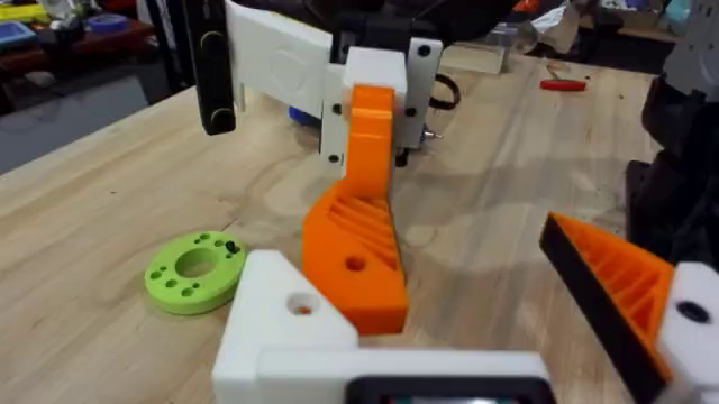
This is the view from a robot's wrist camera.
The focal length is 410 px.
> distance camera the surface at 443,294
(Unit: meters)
0.369 m, roughly.
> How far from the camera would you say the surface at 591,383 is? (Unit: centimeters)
30.3 cm from the camera.
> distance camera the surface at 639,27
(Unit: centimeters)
I'd estimate 136.5 cm.
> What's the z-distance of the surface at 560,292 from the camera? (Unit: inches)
14.6 in or so.
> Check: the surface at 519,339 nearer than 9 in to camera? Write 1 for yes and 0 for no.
0
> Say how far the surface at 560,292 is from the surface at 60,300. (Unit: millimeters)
Best guess: 447 mm.
